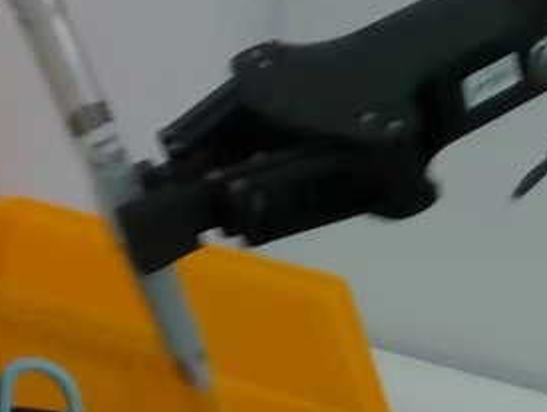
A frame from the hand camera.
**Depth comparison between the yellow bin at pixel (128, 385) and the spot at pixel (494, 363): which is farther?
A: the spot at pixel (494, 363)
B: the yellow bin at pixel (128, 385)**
A

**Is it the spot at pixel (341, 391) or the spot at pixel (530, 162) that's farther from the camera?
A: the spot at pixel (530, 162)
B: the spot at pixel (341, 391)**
A

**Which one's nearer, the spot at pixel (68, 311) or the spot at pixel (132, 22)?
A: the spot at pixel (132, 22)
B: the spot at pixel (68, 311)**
B

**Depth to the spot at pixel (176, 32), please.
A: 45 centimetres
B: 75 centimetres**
B

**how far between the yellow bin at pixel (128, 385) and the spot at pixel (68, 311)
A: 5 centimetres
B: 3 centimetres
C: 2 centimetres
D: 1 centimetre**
B

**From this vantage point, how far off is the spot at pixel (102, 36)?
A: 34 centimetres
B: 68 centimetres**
B

